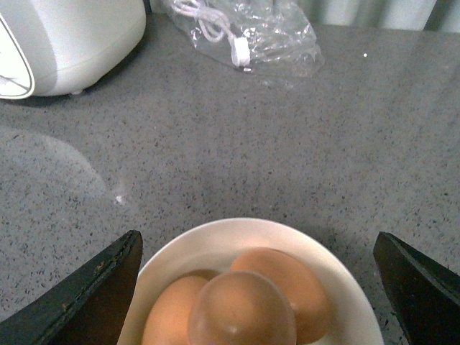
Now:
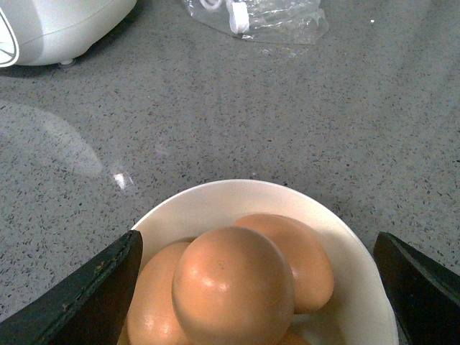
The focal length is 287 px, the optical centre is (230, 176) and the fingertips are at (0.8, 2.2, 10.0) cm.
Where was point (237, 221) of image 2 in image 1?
[240, 257]
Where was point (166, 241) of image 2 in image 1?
[173, 277]
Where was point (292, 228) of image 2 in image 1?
[292, 265]
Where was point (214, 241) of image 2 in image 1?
[225, 288]
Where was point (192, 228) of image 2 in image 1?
[197, 262]
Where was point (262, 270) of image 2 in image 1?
[268, 316]
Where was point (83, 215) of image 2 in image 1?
[94, 245]
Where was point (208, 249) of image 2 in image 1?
[220, 296]
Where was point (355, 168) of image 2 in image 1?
[350, 200]
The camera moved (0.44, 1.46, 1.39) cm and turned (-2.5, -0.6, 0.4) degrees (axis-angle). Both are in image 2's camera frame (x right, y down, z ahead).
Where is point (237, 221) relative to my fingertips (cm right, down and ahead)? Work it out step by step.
In image 1: (240, 257)
Lens distortion: small
Without the rotation = (240, 257) rotated by (2.5, 0.6, -0.4) degrees = (243, 244)
Disparity in y = 244 - 221 = 23 px
Pixels from centre = 244 - 176 = 68 px
Depth = (focal length * move down - pixels from centre * move ahead) / disparity = (287 * 1.46 - 68 * 1.39) / 23 = (419.02 - 94.52) / 23 = 324.5 / 23 = 14.1 cm
Right of the camera = (x - centre x) * depth / focal length = (237 - 230) * 14.1 / 287 = 0.3 cm
Down from the camera = (y - centre y) * depth / focal length = (221 - 176) * 14.1 / 287 = 2.2 cm
From the fingertips = (right, down, depth) - fingertips = (0.3, 2.2, 14.1) - (0.8, 2.2, 10.0) = (-0.5, 0.0, 4.1) cm
Would the fingertips close on that exact spot? no
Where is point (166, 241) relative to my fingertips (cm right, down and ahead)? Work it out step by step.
In image 1: (173, 277)
Lens distortion: small
Without the rotation = (173, 277) rotated by (2.5, 0.6, -0.4) degrees = (178, 263)
Disparity in y = 263 - 241 = 22 px
Pixels from centre = 263 - 176 = 87 px
Depth = (focal length * move down - pixels from centre * move ahead) / disparity = (287 * 1.46 - 87 * 1.39) / 22 = (419.02 - 120.93) / 22 = 298.09 / 22 = 13.5 cm
Right of the camera = (x - centre x) * depth / focal length = (166 - 230) * 13.5 / 287 = -3.0 cm
Down from the camera = (y - centre y) * depth / focal length = (241 - 176) * 13.5 / 287 = 3.1 cm
From the fingertips = (right, down, depth) - fingertips = (-3.0, 3.1, 13.5) - (0.8, 2.2, 10.0) = (-3.8, 0.9, 3.5) cm
Would the fingertips close on that exact spot? no
